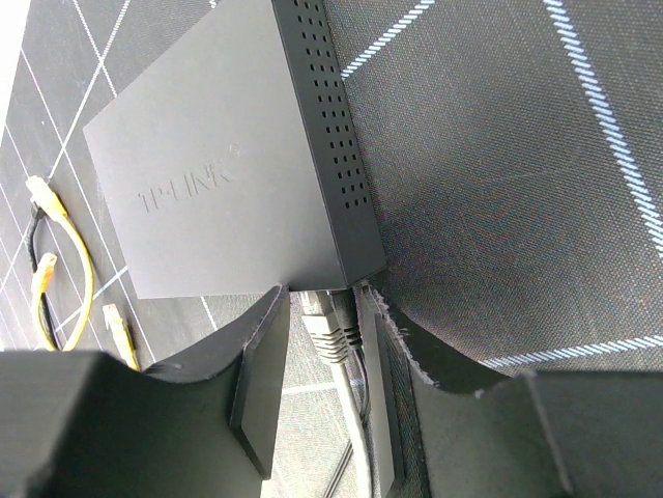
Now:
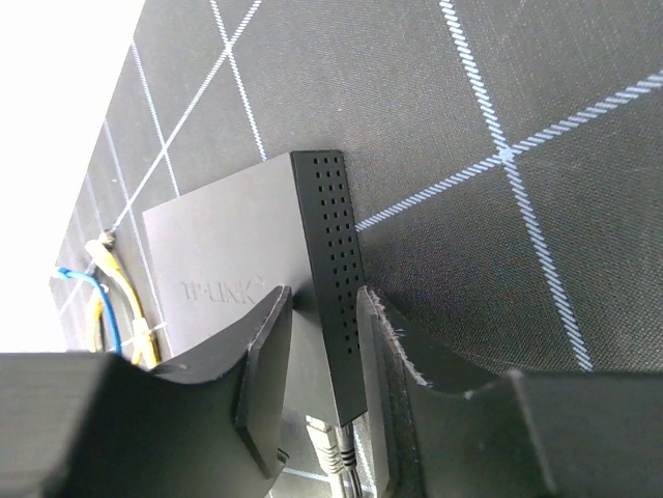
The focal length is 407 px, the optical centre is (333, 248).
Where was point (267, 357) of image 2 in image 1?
on the gripper
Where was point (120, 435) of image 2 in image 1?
on the gripper
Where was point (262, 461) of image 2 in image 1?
on the gripper
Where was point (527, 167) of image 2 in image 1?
out of view
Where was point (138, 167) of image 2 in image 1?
[70, 96]
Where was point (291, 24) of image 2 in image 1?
out of view
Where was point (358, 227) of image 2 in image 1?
[344, 75]
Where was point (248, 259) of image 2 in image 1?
[218, 131]
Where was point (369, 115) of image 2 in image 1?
out of view
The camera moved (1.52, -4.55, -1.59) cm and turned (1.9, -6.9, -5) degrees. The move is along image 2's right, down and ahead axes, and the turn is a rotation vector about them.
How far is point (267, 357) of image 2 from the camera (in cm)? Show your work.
Same point in image 1: it moves with the camera, so can't triangulate
Estimated depth ≈ 8.8 cm
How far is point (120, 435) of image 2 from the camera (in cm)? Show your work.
Same point in image 1: it moves with the camera, so can't triangulate
Estimated depth ≈ 3.6 cm
